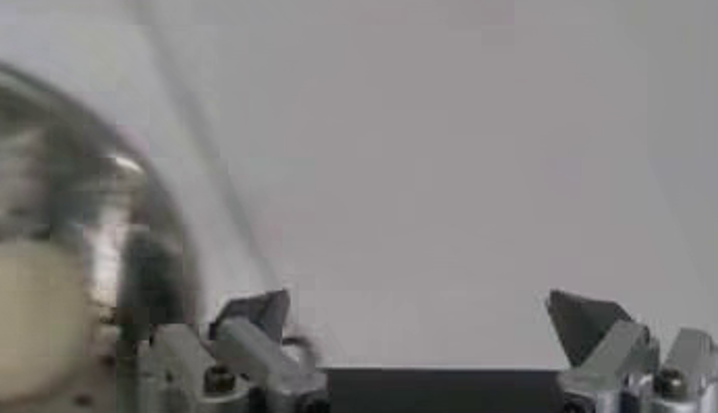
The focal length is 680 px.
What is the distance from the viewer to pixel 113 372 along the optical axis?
1.166 feet

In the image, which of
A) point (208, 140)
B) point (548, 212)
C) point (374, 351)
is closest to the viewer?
point (548, 212)

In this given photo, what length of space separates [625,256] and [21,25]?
2.101 ft

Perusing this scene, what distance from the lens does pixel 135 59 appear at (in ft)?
2.461

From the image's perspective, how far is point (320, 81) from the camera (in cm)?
55.7

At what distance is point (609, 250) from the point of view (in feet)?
1.176

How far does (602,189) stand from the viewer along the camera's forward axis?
1.174 ft

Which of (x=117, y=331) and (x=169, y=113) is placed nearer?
(x=117, y=331)

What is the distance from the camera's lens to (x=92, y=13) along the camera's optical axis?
0.767m

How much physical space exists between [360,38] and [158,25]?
38.3 centimetres

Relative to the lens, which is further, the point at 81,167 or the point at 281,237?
the point at 281,237

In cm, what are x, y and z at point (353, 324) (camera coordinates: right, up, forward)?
(-0.3, -9.1, 54.3)

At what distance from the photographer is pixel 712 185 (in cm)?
30.9

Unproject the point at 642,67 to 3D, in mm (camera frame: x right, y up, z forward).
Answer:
(142, 70, 329)

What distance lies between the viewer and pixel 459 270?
1.467ft

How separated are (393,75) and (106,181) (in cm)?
21.4

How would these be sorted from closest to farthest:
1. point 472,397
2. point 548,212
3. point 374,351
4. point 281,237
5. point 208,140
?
point 472,397, point 548,212, point 374,351, point 281,237, point 208,140

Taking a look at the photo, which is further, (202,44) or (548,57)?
(202,44)

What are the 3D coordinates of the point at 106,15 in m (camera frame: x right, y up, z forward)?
(-0.290, 0.220, 0.776)

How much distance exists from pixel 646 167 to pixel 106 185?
0.920 feet

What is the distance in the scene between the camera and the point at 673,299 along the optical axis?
33.2 centimetres

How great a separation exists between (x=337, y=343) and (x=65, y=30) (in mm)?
454

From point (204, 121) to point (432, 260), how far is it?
1.178ft
